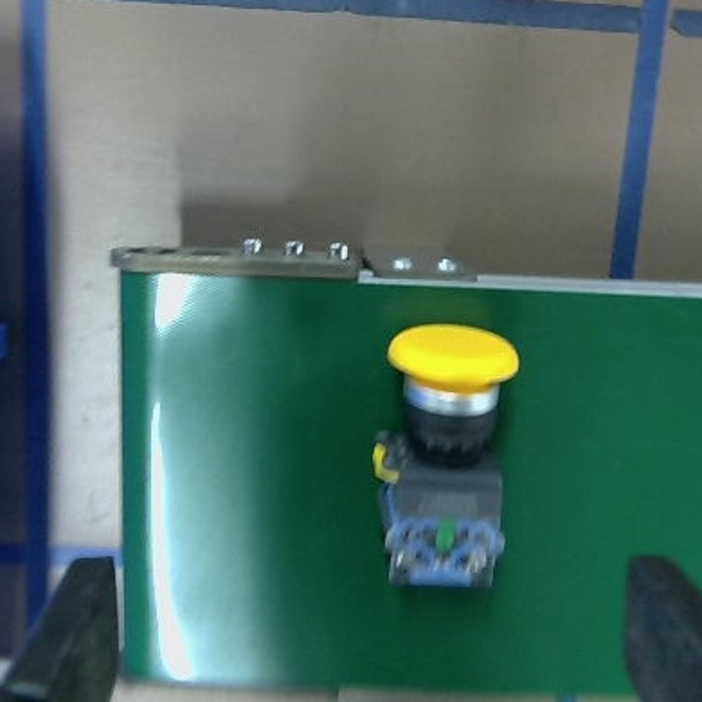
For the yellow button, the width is 2.2 centimeters.
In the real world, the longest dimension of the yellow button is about 4.1 centimeters.
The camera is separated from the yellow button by 26.5 centimeters.
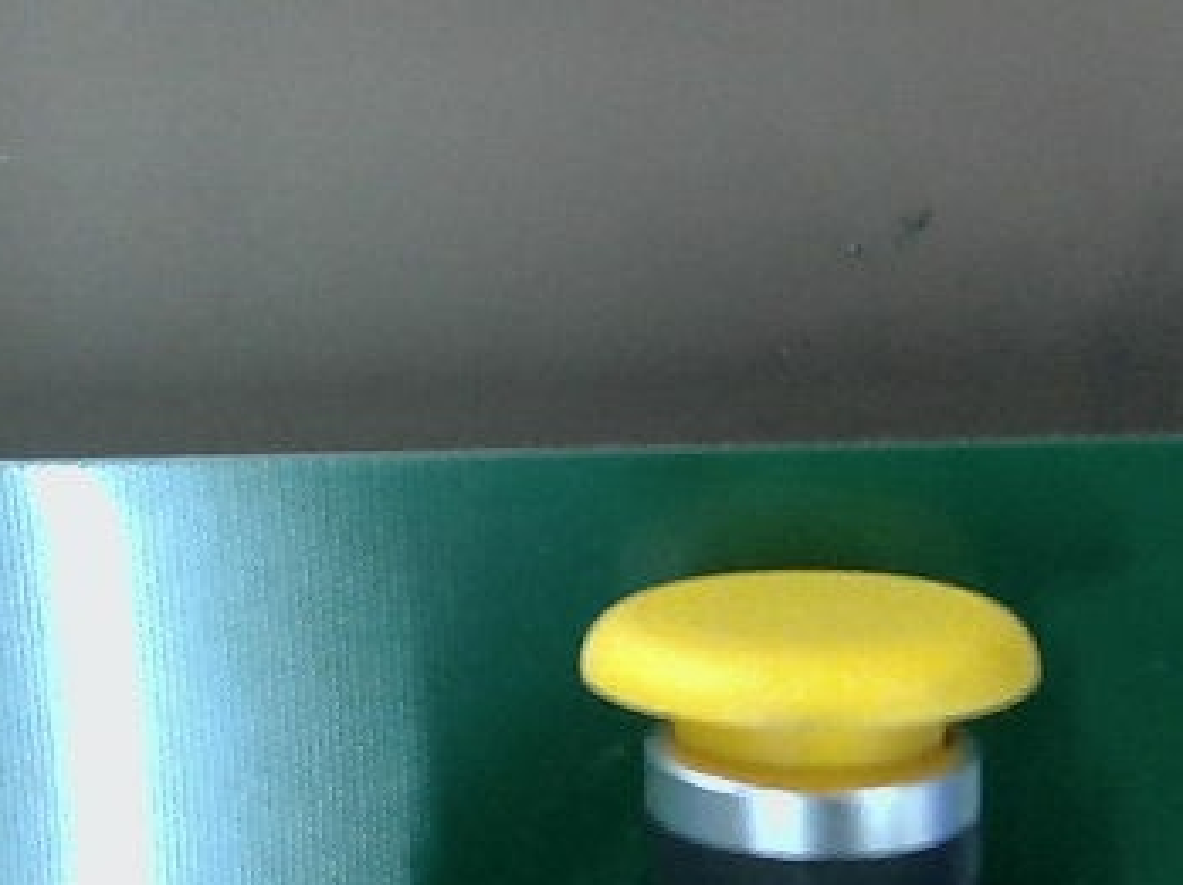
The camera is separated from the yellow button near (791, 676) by 14.0 centimeters.
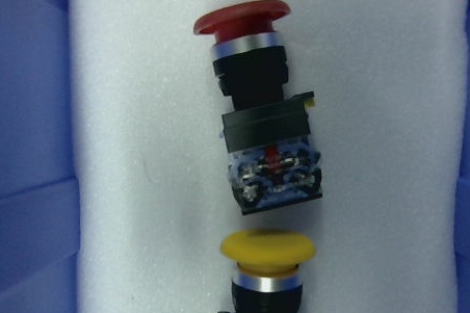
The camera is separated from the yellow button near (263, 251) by 18.8 centimeters.
